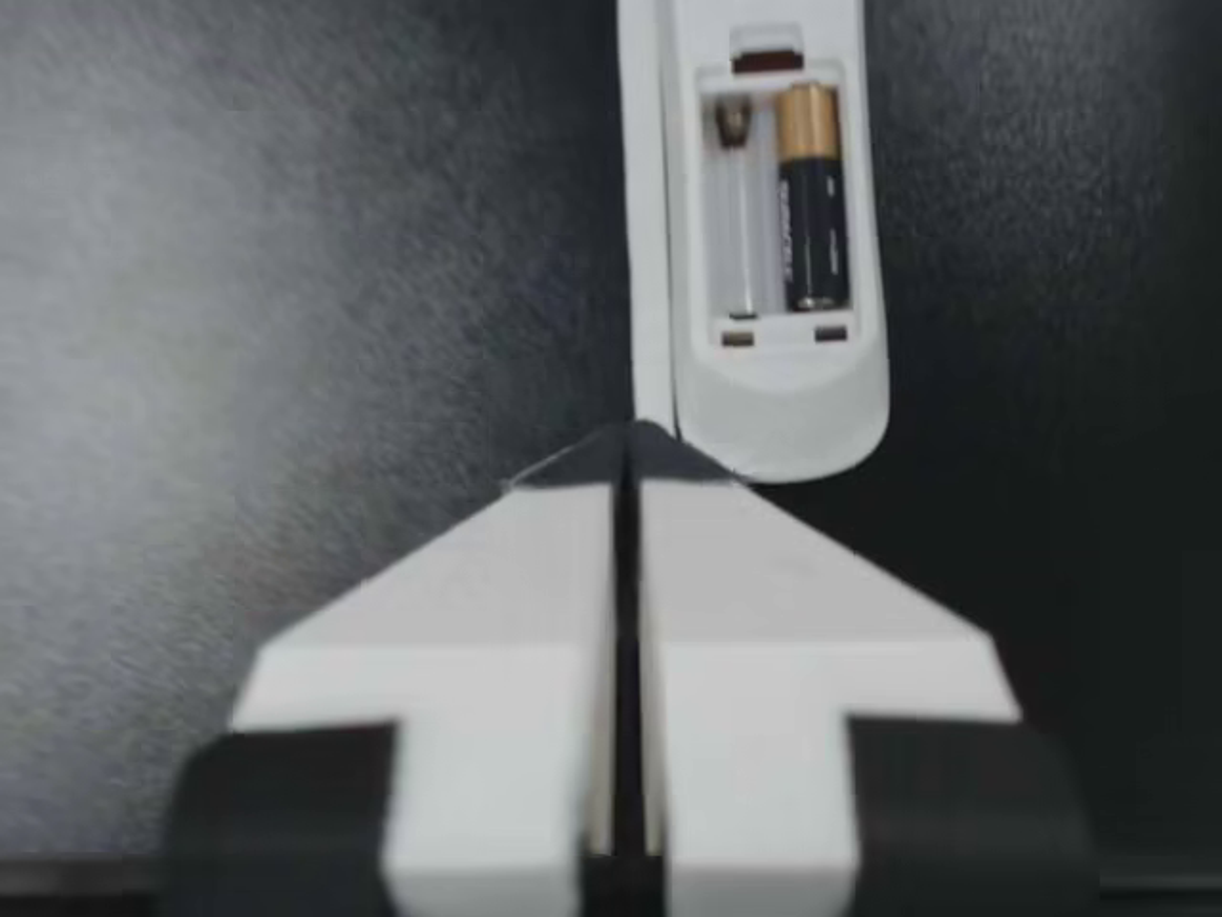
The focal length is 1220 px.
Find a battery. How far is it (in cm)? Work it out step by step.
Pixel: (808, 109)
Endpoints: (806, 85), (817, 308)
Size in pixels = sqrt((817 - 806)^2 + (308 - 85)^2) = 223 px
Real size: about 4.9 cm
Depth = focal length * real size / size in pixels = 1220 * 4.9 / 223 = 26.8 cm
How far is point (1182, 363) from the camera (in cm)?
27.8
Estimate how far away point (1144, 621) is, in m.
0.27
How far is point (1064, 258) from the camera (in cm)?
28.1
